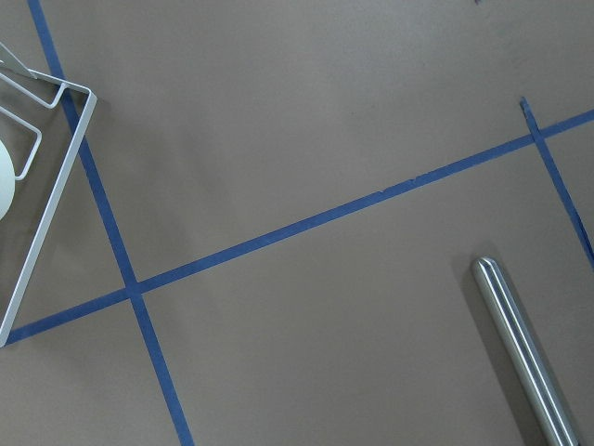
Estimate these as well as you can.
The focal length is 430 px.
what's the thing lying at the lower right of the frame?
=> a shiny metal rod
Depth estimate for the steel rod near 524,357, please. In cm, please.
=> 37.6
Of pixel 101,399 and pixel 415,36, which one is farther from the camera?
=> pixel 415,36
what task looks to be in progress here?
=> Not clear from this frame; the camera is just looking down at a few objects on a surface marked with blue lines.
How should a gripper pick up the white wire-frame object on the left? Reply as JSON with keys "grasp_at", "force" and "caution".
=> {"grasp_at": "the long straight outer bar", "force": "gentle", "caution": "don't disturb the white round item beside the wires"}
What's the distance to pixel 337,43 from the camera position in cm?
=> 41.1
